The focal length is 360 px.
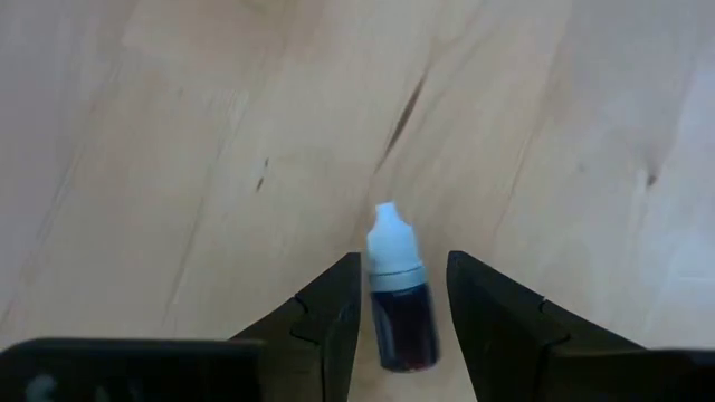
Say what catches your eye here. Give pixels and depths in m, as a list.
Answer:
- food coloring bottle [397,299]: 0.107 m

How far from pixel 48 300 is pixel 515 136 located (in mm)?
163

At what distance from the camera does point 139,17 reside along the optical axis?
12.1cm

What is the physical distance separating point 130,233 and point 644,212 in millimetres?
176

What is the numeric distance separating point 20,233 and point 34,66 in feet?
0.180

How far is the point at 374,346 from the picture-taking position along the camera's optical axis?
0.118 metres

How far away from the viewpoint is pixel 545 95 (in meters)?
0.129

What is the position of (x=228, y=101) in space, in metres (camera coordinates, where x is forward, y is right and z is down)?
(0.121, -0.044, -0.035)

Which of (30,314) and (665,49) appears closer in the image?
(30,314)

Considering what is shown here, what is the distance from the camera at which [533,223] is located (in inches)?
4.93

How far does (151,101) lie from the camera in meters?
0.119

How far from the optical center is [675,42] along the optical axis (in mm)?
133

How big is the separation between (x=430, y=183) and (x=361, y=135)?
0.094 feet

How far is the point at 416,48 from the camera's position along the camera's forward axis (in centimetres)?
12.7

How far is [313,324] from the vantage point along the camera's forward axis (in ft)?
0.206

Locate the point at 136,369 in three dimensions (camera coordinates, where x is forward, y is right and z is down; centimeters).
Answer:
(3.5, -2.2, 1.6)
